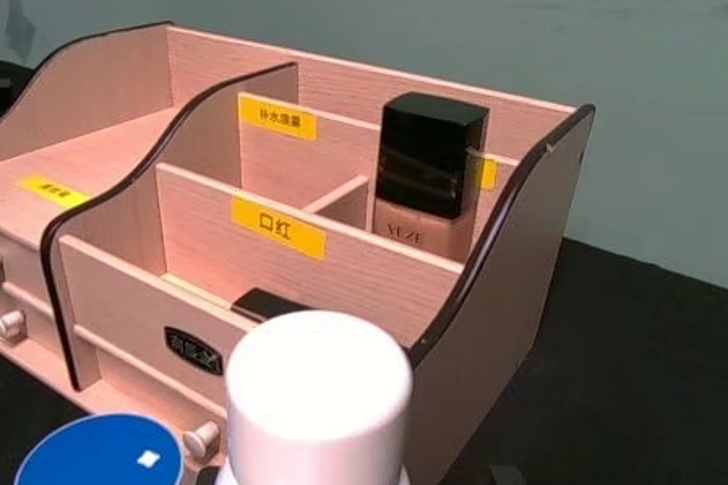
Q: Check whether the width of the cap at [428, 132] is under 7 cm. Yes or no?
A: Yes
Q: What distance is the cap at [428, 132] from the camera at?
A: The cap at [428, 132] has a depth from the camera of 24.4 cm.
